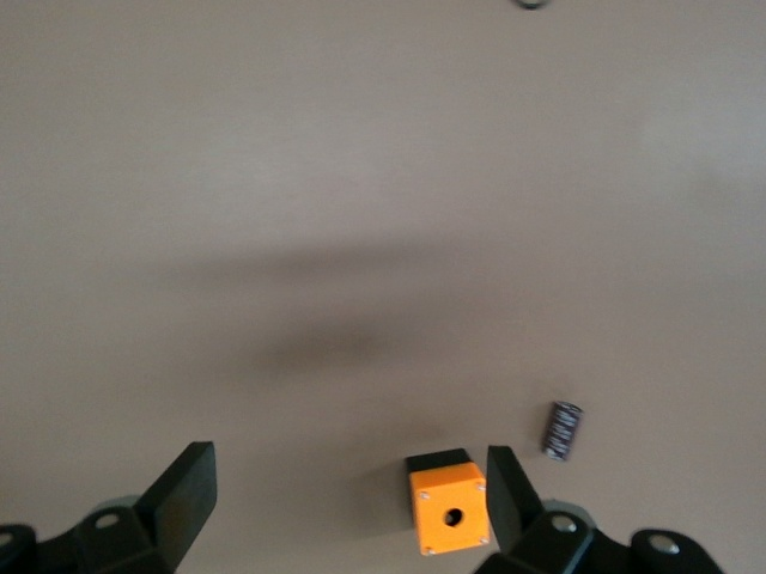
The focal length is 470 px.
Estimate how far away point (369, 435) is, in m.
0.508
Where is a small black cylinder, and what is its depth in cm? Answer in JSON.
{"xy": [565, 415], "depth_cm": 51.9}
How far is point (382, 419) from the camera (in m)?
0.507
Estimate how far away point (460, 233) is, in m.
0.486
